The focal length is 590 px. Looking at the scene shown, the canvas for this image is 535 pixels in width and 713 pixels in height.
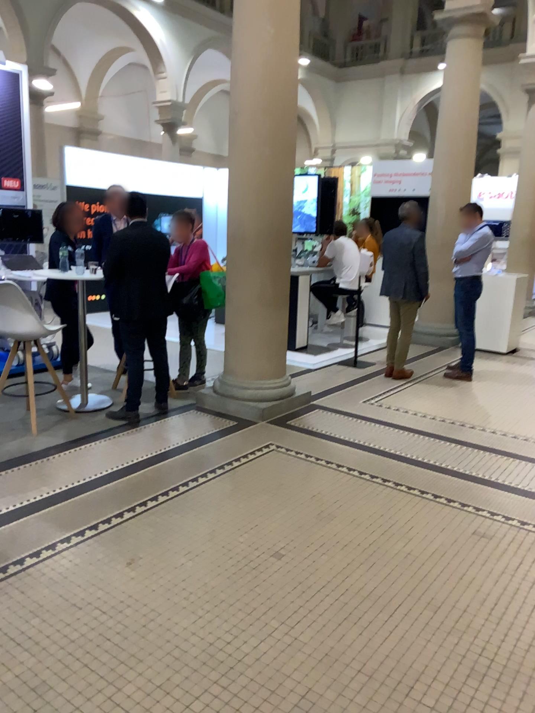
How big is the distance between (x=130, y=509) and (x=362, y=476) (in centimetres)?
143

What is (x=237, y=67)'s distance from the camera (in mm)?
4387

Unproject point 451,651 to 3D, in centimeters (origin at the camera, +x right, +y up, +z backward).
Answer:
(67, -110, -217)

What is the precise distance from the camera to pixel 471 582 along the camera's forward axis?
102 inches

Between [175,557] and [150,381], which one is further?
[150,381]

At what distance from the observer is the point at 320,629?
2260 millimetres

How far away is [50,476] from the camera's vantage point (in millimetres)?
3492

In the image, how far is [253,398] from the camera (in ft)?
15.6

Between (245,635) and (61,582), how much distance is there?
0.84 meters

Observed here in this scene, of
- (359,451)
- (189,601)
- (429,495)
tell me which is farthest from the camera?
(359,451)

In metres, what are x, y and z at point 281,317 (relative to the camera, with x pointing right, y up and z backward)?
(0.10, 0.30, -4.81)

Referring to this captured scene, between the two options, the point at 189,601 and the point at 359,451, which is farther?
the point at 359,451

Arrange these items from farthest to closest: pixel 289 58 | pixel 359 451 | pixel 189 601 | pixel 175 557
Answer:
1. pixel 289 58
2. pixel 359 451
3. pixel 175 557
4. pixel 189 601

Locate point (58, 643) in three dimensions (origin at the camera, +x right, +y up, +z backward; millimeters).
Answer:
(-762, -1049, -2139)

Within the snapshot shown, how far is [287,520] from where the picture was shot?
10.1 feet

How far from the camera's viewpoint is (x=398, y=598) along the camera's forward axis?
2.46 meters

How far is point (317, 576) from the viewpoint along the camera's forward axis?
259cm

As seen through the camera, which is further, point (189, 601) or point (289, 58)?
point (289, 58)

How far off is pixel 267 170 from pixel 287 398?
1.83 meters

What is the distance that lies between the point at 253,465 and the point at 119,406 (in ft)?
4.82

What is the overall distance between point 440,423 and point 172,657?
124 inches

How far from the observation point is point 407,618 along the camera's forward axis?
2.35 metres

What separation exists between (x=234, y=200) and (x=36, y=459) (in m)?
2.37
